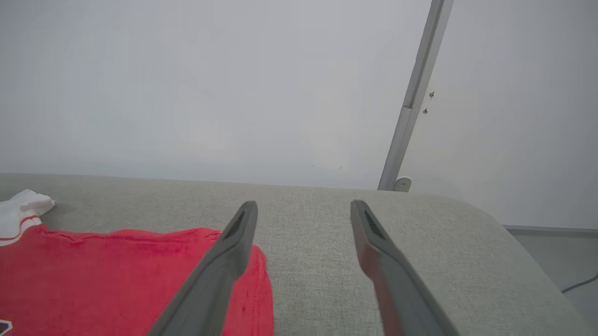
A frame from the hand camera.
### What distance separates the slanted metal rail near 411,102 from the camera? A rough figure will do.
about 52 cm

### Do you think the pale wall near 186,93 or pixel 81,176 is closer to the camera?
pixel 81,176

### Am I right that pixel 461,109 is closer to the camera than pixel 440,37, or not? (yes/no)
no

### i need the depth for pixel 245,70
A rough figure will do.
about 46 cm

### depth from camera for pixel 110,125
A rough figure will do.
about 52 cm

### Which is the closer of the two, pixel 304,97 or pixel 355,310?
pixel 355,310

